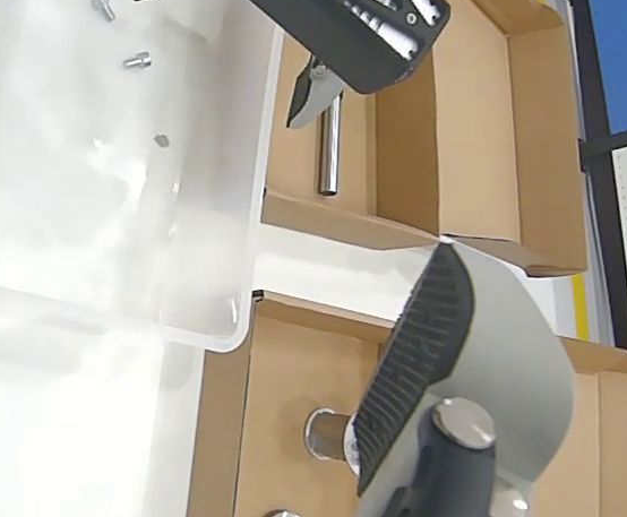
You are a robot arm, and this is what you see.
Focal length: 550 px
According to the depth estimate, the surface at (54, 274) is 34.6 centimetres from the camera.
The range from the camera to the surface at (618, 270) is 145.3 centimetres.
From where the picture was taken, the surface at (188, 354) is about 39.6 centimetres away.
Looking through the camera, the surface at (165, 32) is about 42.5 centimetres away.
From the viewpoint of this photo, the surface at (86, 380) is 34.5 centimetres away.
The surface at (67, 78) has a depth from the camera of 36.3 centimetres.
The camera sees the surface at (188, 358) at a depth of 39.6 centimetres.
